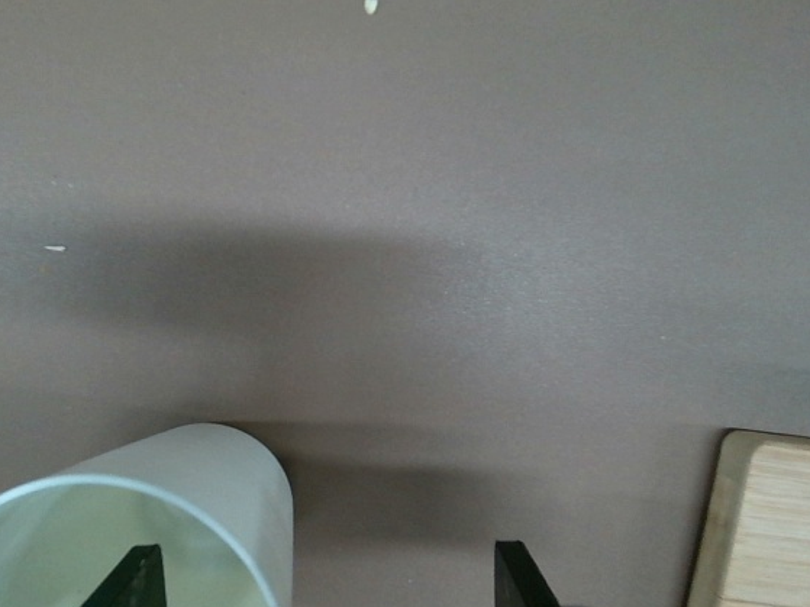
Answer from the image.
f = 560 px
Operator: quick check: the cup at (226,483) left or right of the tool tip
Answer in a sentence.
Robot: Relative to the gripper, the cup at (226,483) is on the left.
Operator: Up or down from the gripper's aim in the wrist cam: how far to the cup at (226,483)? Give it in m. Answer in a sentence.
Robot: Looking through the wrist camera, the vertical separation between the gripper's forward line and the cup at (226,483) is 0.032 metres up.
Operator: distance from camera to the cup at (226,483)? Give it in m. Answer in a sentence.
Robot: Seen from the camera, the cup at (226,483) lies at a depth of 0.130 metres.
